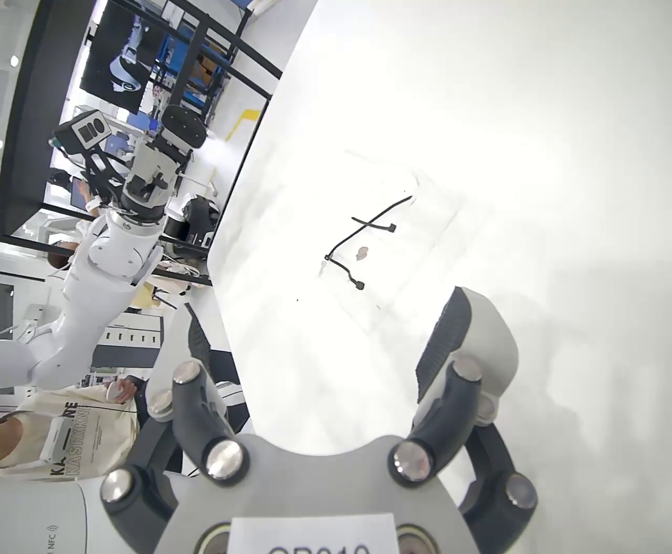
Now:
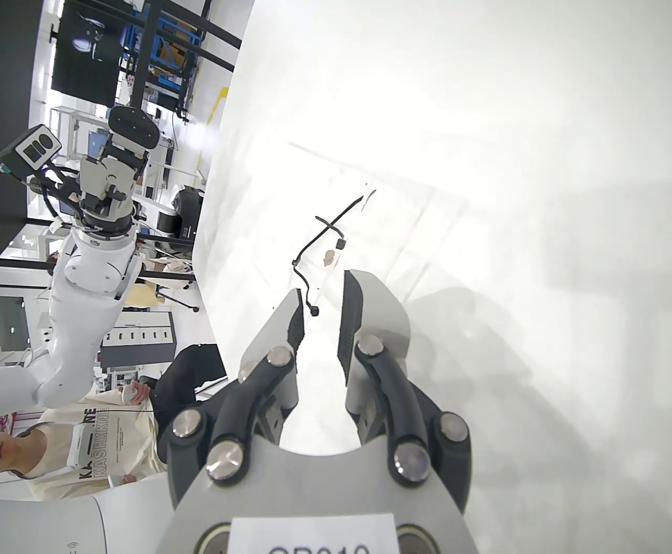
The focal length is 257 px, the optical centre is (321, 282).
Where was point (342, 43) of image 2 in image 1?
[387, 79]
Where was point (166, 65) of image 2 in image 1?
[193, 82]
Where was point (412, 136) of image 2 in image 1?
[447, 156]
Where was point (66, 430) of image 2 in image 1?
[44, 422]
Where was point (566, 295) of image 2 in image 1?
[574, 280]
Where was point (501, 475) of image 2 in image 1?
[519, 434]
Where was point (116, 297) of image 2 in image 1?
[132, 283]
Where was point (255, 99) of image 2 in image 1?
[296, 118]
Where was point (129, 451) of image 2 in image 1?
[105, 452]
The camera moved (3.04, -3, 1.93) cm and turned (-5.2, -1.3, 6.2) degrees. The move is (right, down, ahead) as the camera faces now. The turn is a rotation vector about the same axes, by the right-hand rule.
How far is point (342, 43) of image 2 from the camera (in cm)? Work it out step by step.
In image 1: (387, 79)
Lens distortion: too large to triangulate
Depth by eye ≈ 20.6 cm
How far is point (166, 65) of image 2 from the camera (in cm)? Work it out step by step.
In image 1: (193, 82)
Lens distortion: too large to triangulate
Depth by eye ≈ 287.6 cm
